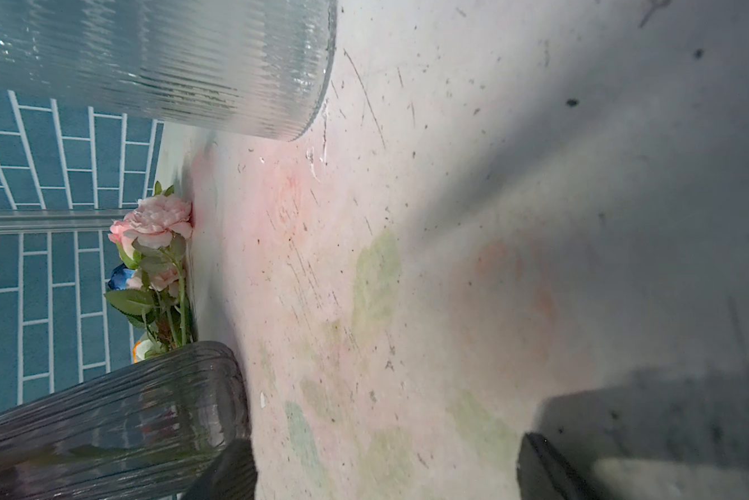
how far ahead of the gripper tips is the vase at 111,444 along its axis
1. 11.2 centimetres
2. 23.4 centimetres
1.

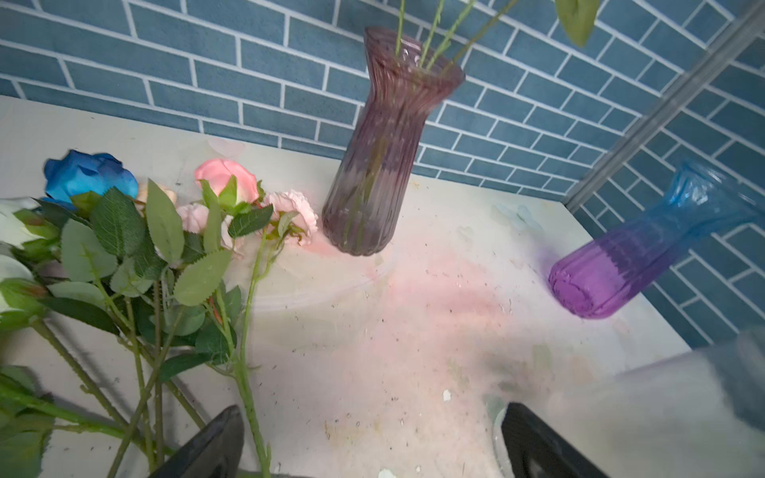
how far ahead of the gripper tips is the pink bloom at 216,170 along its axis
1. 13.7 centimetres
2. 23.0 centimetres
2.

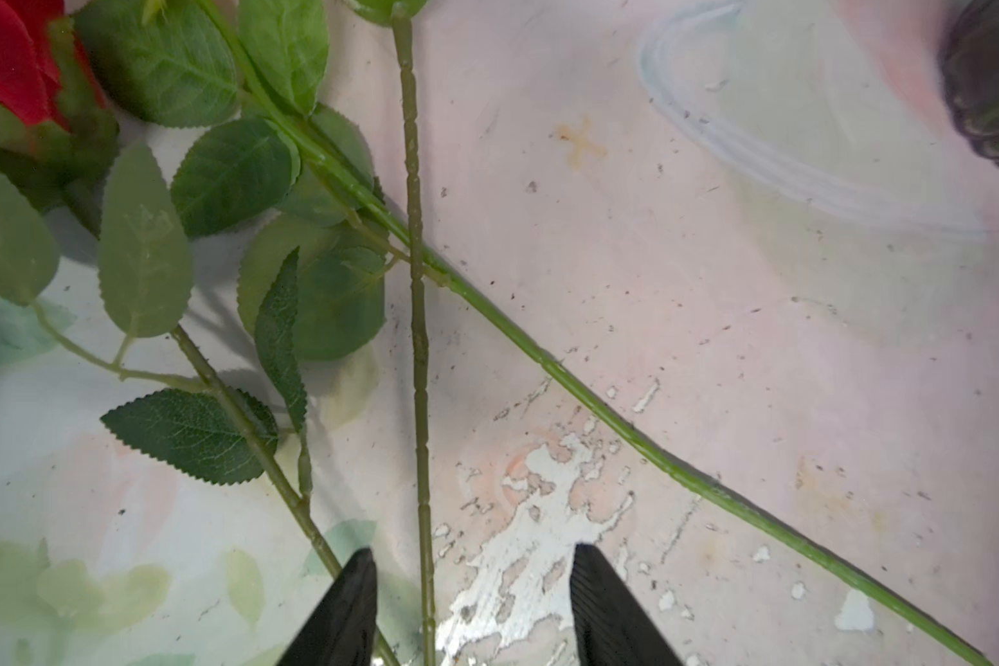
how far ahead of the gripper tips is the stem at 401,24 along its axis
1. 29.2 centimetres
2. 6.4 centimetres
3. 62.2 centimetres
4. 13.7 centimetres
4.

